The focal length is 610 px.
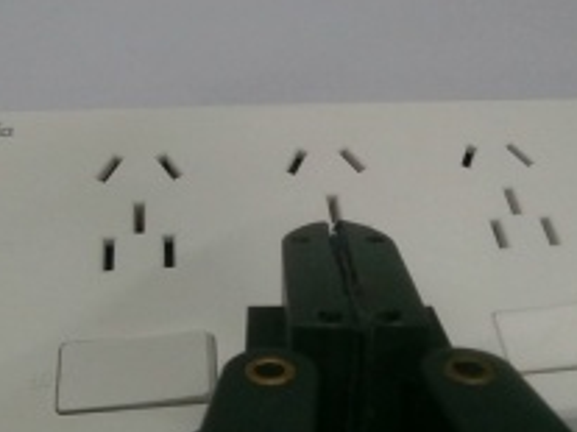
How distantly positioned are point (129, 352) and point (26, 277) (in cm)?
2.8

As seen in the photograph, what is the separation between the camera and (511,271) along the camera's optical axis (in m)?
0.135

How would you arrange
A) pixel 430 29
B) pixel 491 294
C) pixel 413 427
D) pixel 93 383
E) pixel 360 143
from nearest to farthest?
pixel 413 427 → pixel 93 383 → pixel 491 294 → pixel 360 143 → pixel 430 29

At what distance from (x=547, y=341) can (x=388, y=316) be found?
0.201ft

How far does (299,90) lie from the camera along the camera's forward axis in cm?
19.6

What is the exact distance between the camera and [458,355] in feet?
0.249

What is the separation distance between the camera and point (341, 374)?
0.263 feet

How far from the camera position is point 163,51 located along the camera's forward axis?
20.1cm

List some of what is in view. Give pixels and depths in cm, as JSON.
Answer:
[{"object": "power strip", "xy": [26, 282], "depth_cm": 12.1}]

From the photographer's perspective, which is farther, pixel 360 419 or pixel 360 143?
pixel 360 143

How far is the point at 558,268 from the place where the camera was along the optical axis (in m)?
0.137

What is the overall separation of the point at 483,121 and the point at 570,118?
25 mm

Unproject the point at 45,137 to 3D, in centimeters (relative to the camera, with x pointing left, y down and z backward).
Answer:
(5.8, -1.9, -14.3)

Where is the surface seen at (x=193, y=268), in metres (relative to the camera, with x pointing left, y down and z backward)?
(0.020, 0.011, -0.127)

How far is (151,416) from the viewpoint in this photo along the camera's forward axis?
10.8 centimetres

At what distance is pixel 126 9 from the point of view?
21.1 centimetres

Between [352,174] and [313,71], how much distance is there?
6.8 centimetres

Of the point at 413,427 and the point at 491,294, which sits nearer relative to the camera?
the point at 413,427
